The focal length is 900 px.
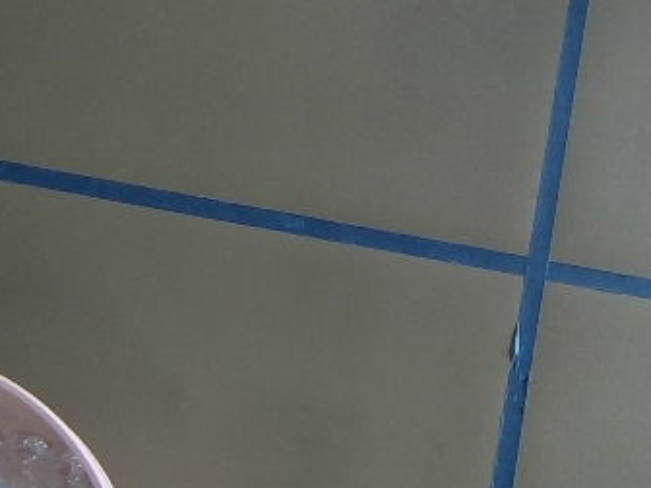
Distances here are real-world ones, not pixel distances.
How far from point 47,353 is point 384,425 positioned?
162mm

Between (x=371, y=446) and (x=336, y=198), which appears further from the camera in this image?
(x=336, y=198)

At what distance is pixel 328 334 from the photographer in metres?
0.43

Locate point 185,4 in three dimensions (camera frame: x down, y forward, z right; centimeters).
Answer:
(-12.4, 47.5, -7.2)

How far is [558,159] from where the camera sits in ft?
1.46

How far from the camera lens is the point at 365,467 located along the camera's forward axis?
0.42m

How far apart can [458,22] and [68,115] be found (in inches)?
8.00

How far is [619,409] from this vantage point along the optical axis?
41.5 centimetres

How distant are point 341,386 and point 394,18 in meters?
0.19

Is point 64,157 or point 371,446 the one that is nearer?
point 371,446

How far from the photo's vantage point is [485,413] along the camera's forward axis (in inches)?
16.48

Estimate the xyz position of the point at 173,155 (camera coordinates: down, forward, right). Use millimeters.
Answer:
(-44, 457, -75)

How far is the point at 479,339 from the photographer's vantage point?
42.7 cm

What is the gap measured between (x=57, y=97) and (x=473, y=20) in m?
0.22

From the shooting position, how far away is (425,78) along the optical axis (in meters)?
0.46

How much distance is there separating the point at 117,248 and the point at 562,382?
0.737 feet

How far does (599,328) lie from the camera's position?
0.42 metres

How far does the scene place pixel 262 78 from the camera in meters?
0.46

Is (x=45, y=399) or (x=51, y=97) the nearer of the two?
(x=45, y=399)

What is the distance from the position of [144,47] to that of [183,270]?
119mm

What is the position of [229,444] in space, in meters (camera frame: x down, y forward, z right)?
(0.093, 0.424, -0.044)
